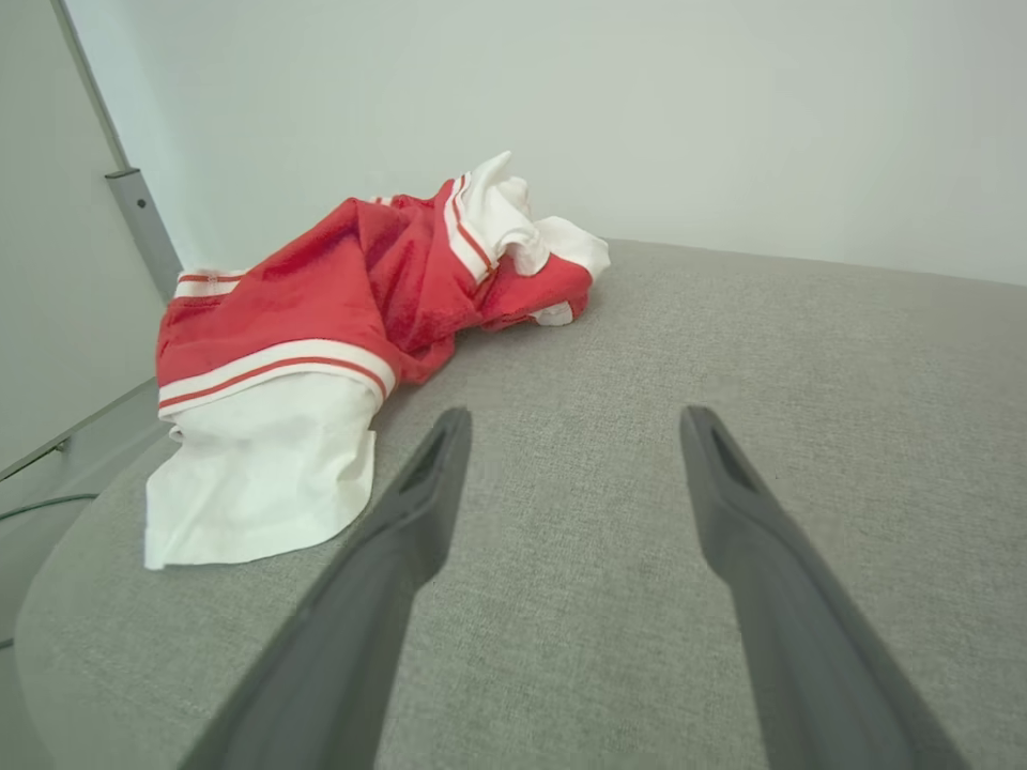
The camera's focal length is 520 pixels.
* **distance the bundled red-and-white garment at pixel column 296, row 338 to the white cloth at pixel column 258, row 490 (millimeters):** 79
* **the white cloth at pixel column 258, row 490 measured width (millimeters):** 113
